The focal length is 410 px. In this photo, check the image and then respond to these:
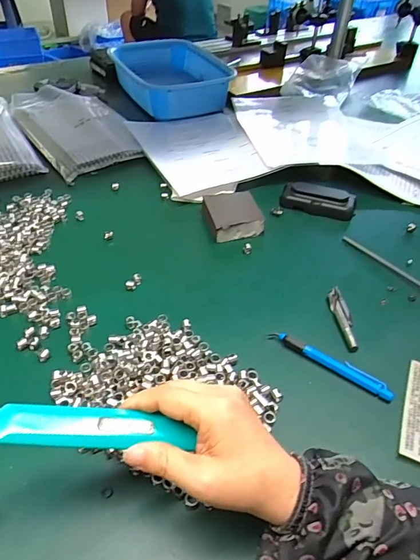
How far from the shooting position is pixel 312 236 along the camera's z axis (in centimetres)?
58.4

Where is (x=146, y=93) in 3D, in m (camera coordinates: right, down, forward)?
(-0.125, -0.368, 0.817)

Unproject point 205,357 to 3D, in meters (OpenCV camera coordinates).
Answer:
(-0.004, 0.075, 0.404)

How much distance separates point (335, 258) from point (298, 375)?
0.206 meters

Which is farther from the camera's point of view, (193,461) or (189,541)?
(189,541)

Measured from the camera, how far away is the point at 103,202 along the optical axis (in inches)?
24.61

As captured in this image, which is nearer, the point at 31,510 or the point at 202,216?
the point at 31,510

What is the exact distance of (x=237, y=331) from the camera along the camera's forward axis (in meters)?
0.456

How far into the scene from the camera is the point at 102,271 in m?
0.512

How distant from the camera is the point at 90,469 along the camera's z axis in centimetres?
32.8

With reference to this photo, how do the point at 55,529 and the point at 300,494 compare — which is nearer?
the point at 300,494

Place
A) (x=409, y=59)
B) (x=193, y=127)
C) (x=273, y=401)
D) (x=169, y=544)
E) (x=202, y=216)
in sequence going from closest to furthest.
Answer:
1. (x=169, y=544)
2. (x=273, y=401)
3. (x=202, y=216)
4. (x=193, y=127)
5. (x=409, y=59)

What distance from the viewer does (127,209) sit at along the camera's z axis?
611mm

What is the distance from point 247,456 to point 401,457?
0.171 meters

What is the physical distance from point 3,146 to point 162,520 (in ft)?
2.096

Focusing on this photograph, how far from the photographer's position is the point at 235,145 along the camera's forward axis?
2.425ft

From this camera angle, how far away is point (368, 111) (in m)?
0.937

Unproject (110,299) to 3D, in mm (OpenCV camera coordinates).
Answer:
(-114, 22, 477)

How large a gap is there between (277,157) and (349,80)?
23.8 cm

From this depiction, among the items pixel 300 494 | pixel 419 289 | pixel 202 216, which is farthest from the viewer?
pixel 202 216

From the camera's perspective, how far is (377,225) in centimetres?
61.4

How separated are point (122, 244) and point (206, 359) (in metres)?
0.225

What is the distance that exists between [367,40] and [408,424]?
143.8 centimetres
